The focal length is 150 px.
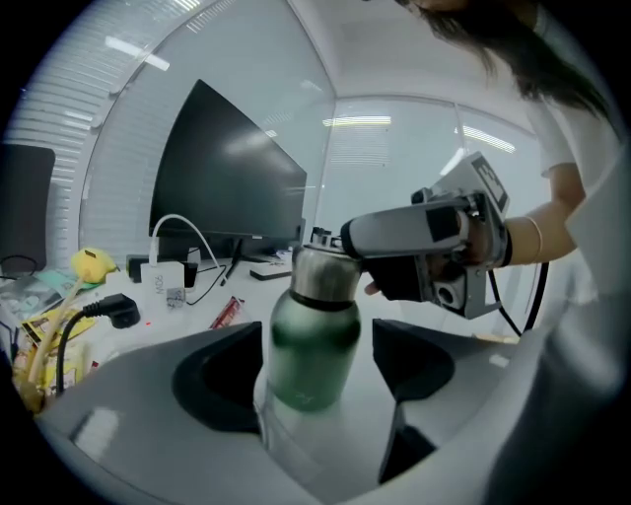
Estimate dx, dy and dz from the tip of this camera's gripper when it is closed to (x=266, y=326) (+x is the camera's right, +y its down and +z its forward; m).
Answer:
(-0.083, 0.060, 0.089)

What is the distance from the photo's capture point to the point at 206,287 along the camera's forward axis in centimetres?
27.6

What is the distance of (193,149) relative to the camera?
8.80 inches

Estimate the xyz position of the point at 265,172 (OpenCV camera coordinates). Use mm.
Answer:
(-173, -264, 450)

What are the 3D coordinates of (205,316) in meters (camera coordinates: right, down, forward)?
(-0.172, 0.101, 0.186)

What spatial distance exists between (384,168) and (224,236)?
1164 millimetres

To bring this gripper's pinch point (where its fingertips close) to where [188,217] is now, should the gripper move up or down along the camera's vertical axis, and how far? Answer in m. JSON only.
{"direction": "up", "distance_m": 0.124}

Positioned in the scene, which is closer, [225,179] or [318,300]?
[318,300]

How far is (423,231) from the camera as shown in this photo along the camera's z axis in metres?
0.070

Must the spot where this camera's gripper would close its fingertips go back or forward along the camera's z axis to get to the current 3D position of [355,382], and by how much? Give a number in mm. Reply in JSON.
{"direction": "forward", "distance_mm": 24}

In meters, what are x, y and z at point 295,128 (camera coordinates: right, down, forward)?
(-0.131, -0.732, 0.738)

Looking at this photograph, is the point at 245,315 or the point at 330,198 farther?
the point at 330,198

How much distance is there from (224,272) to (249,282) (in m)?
0.097

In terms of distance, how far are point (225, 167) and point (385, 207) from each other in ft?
3.380

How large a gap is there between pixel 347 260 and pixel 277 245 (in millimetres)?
743

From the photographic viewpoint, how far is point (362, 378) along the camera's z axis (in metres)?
0.139

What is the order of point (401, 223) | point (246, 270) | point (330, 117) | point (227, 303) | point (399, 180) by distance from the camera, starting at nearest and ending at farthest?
point (401, 223) → point (227, 303) → point (246, 270) → point (399, 180) → point (330, 117)

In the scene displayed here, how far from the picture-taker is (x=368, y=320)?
0.904 feet

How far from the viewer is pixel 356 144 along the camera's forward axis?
3.495 ft

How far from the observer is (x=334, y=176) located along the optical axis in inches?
45.35

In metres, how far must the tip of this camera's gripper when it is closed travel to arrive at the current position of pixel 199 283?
0.325

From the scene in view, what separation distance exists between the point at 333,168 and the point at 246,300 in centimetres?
121.9

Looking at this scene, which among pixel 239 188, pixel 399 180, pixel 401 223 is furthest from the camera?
pixel 399 180

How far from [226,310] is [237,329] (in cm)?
17.6

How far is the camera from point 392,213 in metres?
0.071

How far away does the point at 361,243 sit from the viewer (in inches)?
2.94

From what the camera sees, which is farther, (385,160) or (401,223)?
(385,160)
